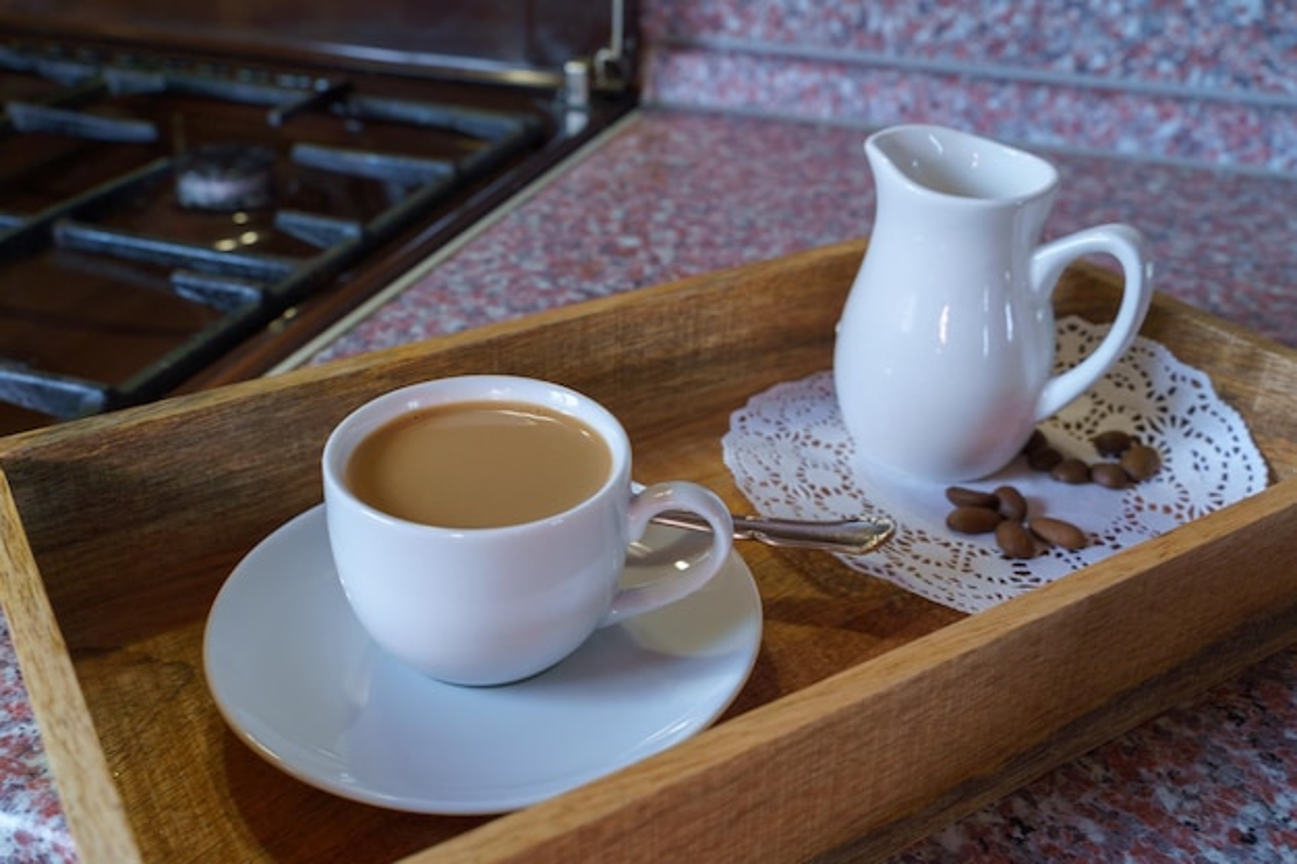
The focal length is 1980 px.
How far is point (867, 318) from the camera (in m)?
0.619
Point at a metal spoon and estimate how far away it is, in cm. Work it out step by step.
Location: (798, 531)
Edge pixels: (653, 521), (889, 537)
Size in the image = √((889 − 653)² + (537 − 521)²) = 237 px
True size ≈ 6.9 cm
Depth = focal length × true size / size in the image = 1980 × 6.9 / 237 = 57.6 cm
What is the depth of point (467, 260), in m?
0.774
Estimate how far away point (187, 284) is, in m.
0.738
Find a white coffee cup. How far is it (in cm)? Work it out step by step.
Location: (502, 566)
Edge pixels: (336, 554), (730, 545)
Size in the image = √((730 − 336)² + (554 − 545)²) = 394 px
True size ≈ 9.8 cm
Depth = focal length × true size / size in the image = 1980 × 9.8 / 394 = 49.2 cm
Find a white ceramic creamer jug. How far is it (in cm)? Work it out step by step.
Location: (966, 305)
Edge pixels: (933, 479), (995, 144)
Size in the image = √((995 − 933)² + (479 − 144)²) = 341 px
True size ≈ 10.4 cm
Depth = focal length × true size / size in the image = 1980 × 10.4 / 341 = 60.4 cm
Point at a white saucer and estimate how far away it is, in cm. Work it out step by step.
Location: (452, 728)
Edge pixels: (208, 682), (738, 686)
Size in the image = √((738 − 208)² + (686 − 682)²) = 530 px
True size ≈ 13.5 cm
Depth = focal length × true size / size in the image = 1980 × 13.5 / 530 = 50.4 cm
